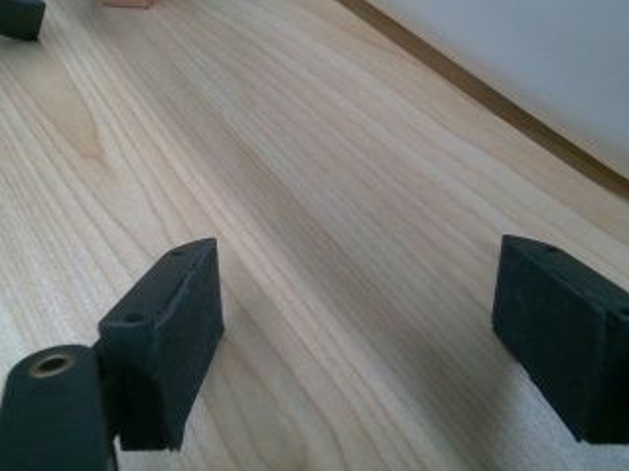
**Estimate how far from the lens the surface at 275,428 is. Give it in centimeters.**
Looks like 9.3 centimeters.

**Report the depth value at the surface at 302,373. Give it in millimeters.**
Estimated at 99 millimeters.

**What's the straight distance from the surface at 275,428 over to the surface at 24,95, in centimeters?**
approx 13.9 centimeters

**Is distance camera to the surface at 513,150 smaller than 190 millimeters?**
Yes.

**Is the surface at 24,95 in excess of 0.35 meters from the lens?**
No.

